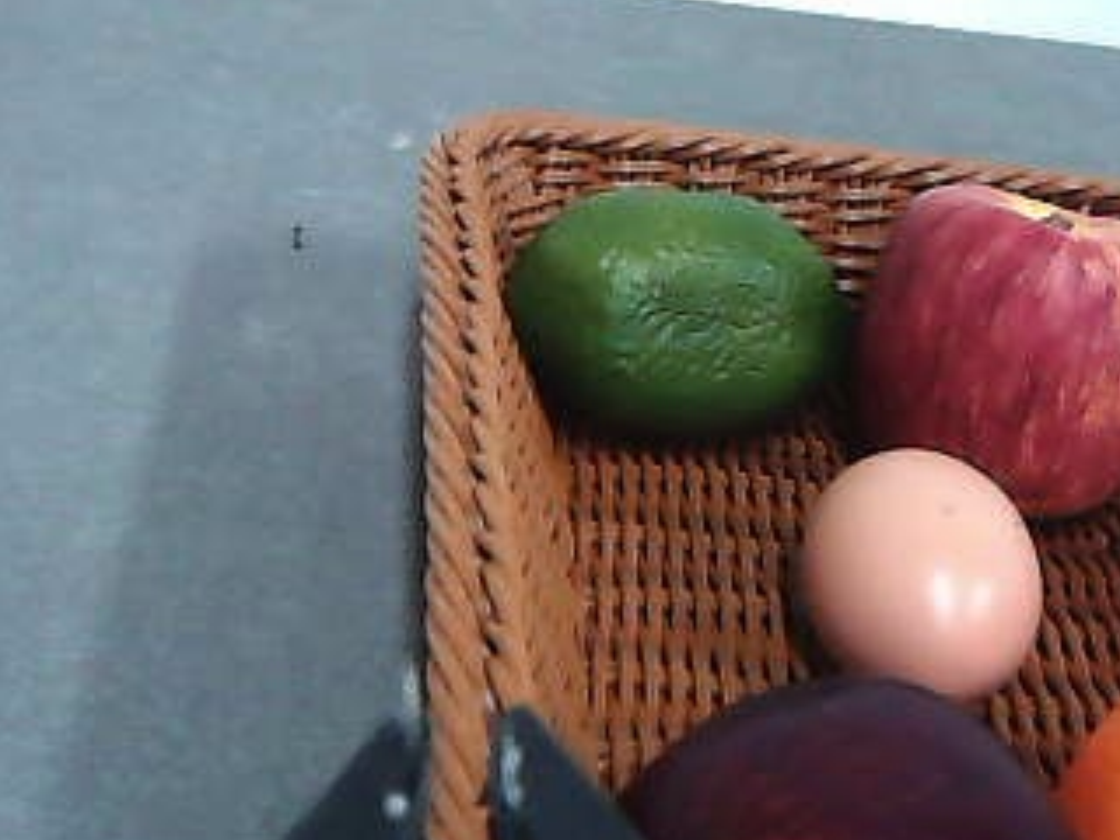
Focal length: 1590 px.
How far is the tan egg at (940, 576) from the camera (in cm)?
28.2
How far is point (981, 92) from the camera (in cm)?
66.0
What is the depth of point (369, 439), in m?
0.38
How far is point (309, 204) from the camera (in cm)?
48.3
